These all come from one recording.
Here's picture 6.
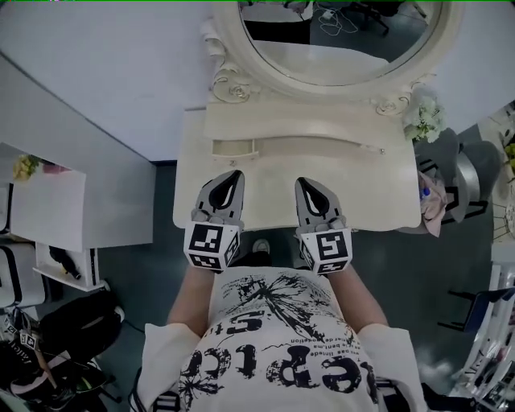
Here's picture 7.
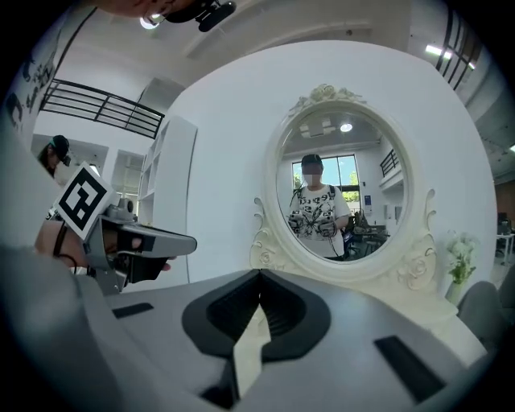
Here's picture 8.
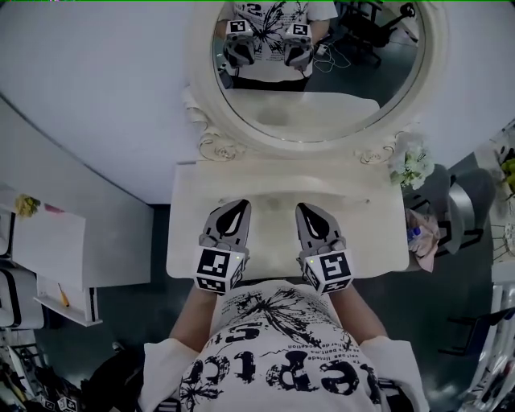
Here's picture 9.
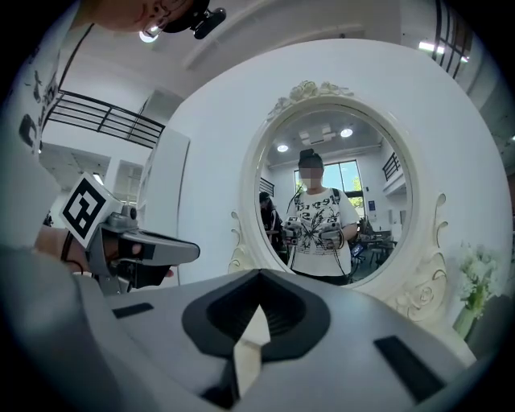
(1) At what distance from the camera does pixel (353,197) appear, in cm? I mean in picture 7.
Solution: Roughly 32.6 centimeters.
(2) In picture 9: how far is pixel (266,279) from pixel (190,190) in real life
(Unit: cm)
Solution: Roughly 85.7 centimeters.
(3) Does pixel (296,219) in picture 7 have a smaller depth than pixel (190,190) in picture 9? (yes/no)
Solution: Yes.
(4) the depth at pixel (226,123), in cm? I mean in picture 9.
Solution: Roughly 62.2 centimeters.
